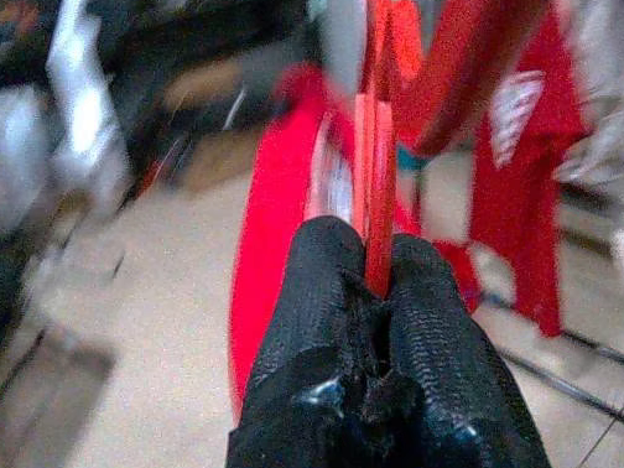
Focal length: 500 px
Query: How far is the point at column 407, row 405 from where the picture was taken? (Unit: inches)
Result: Approximately 2.3 inches.
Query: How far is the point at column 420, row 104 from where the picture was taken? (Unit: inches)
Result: Approximately 2.4 inches.
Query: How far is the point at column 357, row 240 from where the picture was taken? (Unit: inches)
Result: Approximately 3.3 inches.
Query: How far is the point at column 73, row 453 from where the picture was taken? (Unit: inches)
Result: Approximately 39.8 inches.
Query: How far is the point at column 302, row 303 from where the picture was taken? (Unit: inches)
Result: Approximately 2.7 inches.
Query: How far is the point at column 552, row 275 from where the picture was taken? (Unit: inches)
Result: Approximately 31.6 inches.
